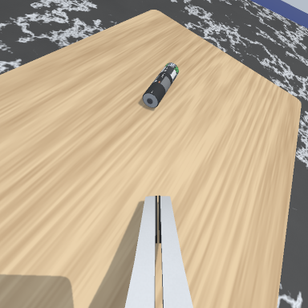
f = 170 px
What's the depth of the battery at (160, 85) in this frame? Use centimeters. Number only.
13.8

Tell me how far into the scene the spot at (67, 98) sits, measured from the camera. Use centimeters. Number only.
12.8

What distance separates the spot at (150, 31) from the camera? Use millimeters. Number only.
199

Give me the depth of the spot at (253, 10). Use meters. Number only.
0.336

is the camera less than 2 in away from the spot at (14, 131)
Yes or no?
no

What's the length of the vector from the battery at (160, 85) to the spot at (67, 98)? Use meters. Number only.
0.072

